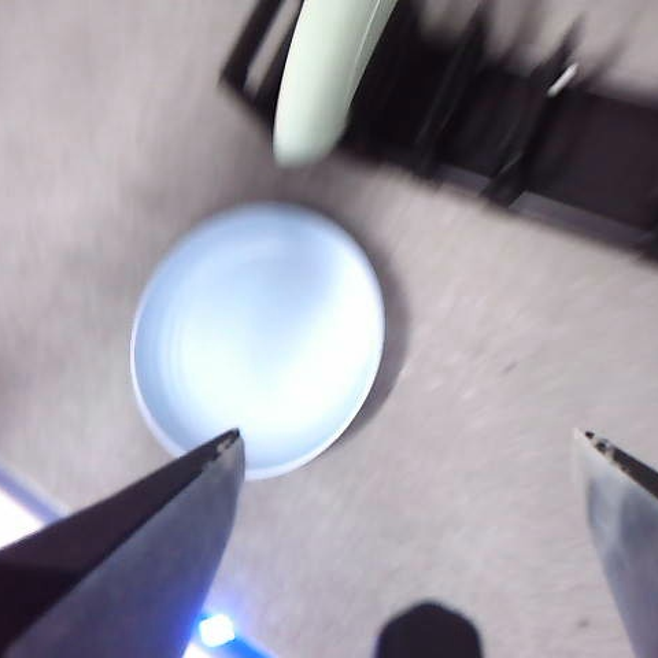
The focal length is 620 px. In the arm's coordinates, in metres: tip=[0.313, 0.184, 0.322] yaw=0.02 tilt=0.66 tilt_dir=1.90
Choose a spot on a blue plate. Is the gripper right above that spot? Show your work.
Blue plate: at (259, 329)
Spot straight below the gripper: (523, 485)
Error right in the picture ≈ -0.196 m
Error up in the picture ≈ 0.113 m
Picture right, in the arm's axes = (cos(yaw), sin(yaw)) = (cos(0.02), sin(0.02)) = (1.000, 0.020)
Picture up, in the arm's axes = (-sin(yaw), cos(yaw)) = (-0.020, 1.000)
Move = error right × picture right + error up × picture up = -0.196 × (1.000, 0.020) + 0.113 × (-0.020, 1.000) = (-0.198, 0.109) m
New position = tip + move = (0.313, 0.184) + (-0.198, 0.109) = (0.115, 0.293) m
Length of the move = √((-0.198)² + 0.109²) = 0.226 m
Lined up (within 0.02 m)? 0.226 ≥ 0.02, so no
